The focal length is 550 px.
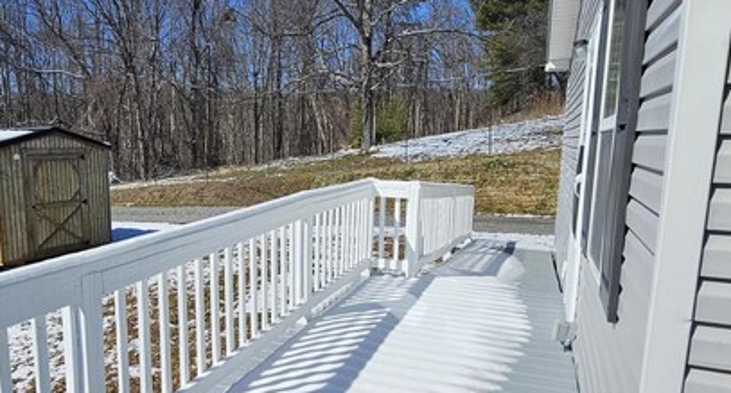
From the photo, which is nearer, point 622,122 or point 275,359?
point 622,122

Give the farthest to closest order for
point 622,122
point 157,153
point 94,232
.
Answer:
point 157,153 → point 94,232 → point 622,122

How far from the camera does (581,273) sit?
340 centimetres

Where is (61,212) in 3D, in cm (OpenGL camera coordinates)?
(-560, -29, -946)

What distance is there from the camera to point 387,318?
3.89 meters

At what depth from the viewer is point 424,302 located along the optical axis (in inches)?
172

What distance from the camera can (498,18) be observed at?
25.4 metres

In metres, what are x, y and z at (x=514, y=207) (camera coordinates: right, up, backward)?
(2.93, -0.24, -11.68)

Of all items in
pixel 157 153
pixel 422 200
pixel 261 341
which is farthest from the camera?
pixel 157 153

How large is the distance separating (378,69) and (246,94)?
377 inches

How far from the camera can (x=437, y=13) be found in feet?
80.9

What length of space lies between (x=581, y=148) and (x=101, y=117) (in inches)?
1042

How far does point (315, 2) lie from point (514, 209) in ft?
42.9

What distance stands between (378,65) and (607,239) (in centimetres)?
1780

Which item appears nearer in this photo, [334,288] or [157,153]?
[334,288]

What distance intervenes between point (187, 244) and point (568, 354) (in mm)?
2427

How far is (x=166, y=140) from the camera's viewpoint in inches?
1066

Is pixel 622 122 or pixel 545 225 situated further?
pixel 545 225

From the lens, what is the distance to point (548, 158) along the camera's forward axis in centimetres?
1475

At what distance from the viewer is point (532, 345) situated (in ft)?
11.9

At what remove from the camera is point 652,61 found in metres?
1.74

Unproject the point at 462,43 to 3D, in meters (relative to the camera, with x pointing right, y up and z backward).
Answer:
(4.59, 7.47, -28.54)

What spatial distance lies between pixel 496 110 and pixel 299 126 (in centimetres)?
1085
